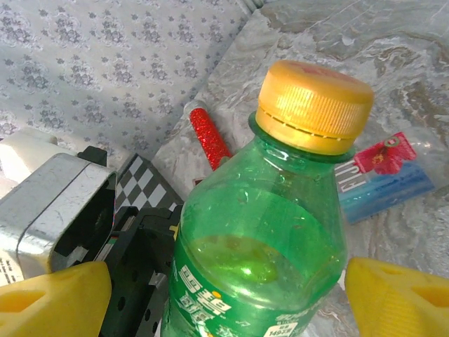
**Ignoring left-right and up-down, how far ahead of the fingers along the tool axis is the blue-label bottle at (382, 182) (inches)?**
Approximately 6.0 inches

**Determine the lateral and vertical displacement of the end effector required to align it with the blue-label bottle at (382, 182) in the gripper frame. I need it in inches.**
Right 5.7 inches and down 1.8 inches

